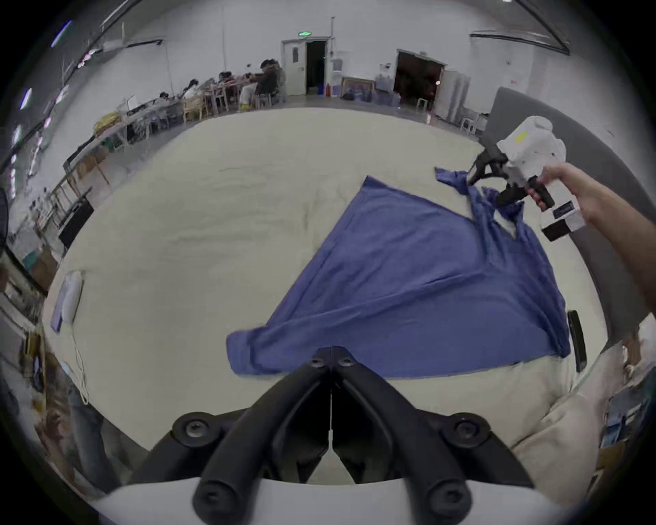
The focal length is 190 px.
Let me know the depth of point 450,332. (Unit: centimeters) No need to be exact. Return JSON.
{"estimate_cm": 20}
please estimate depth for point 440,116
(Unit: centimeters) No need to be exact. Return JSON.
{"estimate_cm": 430}
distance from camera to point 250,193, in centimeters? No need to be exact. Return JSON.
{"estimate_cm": 35}
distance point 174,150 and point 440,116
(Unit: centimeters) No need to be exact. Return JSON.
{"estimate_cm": 698}
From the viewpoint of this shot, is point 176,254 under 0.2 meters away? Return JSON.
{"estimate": false}
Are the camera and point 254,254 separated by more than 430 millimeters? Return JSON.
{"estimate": false}
